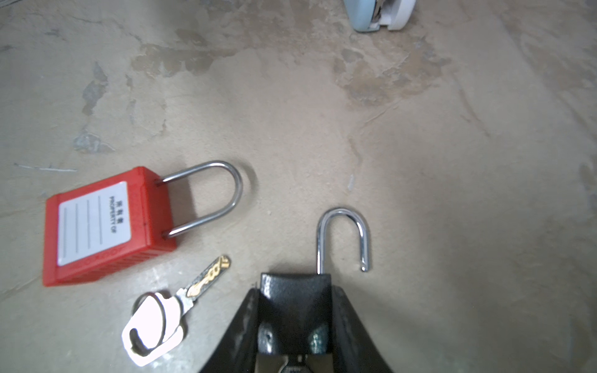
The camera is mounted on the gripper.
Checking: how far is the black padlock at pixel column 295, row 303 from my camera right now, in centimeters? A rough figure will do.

It's 9 cm away.

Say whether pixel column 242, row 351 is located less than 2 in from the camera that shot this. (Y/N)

N.

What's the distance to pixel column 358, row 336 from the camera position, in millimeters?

Its depth is about 67 mm.

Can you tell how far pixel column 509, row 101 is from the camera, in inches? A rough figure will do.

It's 5 in away.

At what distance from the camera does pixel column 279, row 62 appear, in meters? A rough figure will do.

Pixel column 279, row 62 sits about 0.15 m away.

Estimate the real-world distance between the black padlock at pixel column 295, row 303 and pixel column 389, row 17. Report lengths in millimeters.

~177 mm

